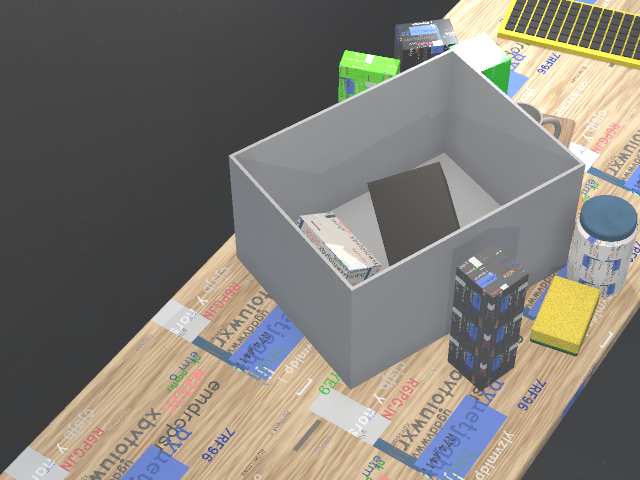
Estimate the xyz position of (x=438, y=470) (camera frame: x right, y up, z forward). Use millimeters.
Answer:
(160, -311, 1917)

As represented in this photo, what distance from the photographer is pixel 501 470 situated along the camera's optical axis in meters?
1.917

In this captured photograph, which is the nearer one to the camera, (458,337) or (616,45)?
(458,337)

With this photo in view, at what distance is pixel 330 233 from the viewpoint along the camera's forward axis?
2082 mm

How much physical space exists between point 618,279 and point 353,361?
425 mm

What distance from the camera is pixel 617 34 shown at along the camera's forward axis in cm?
248.5

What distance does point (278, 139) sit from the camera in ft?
6.686

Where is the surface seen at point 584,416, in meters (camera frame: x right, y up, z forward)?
(0.562, -0.375, 3.021)

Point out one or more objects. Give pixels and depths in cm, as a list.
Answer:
- jar [603, 244]: 202.0 cm

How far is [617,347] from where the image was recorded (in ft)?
10.306

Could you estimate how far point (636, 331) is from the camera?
3.170 meters

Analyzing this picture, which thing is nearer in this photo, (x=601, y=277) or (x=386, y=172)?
(x=601, y=277)

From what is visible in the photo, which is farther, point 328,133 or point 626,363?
point 626,363

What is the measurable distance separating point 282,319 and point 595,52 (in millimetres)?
779

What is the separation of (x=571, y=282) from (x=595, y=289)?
3.6 cm

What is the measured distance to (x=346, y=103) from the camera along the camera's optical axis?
207.7 centimetres

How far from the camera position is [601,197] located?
205.6cm

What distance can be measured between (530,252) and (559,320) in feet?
0.348
